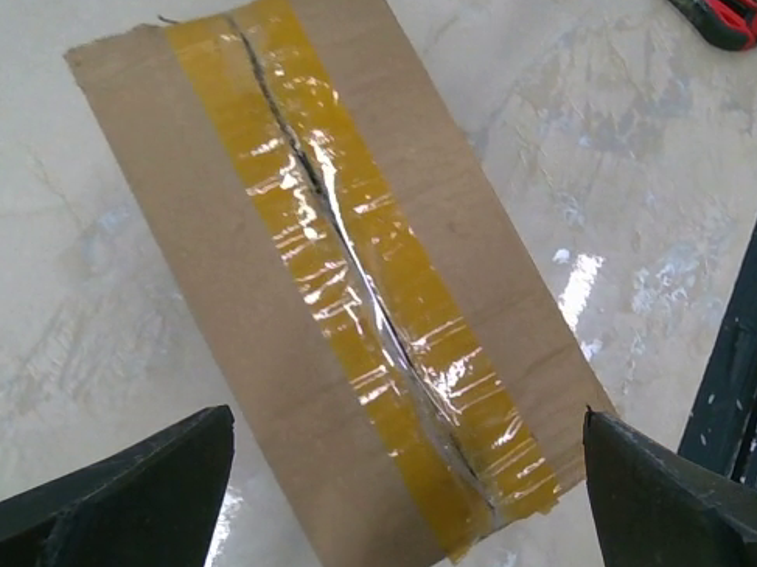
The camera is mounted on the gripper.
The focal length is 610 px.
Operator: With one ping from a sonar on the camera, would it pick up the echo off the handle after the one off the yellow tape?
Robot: yes
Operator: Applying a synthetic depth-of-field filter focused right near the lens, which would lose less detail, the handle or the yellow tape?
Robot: the yellow tape
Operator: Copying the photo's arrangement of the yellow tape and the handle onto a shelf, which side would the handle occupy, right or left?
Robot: right
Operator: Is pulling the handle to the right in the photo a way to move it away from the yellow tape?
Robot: yes
